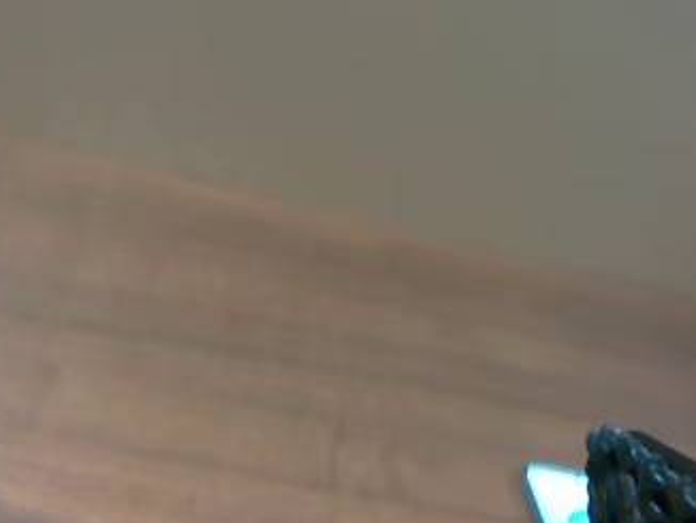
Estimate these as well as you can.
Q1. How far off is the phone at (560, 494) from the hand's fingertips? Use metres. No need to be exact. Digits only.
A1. 0.37

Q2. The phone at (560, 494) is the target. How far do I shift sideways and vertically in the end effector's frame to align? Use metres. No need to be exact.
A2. right 0.16, down 0.25

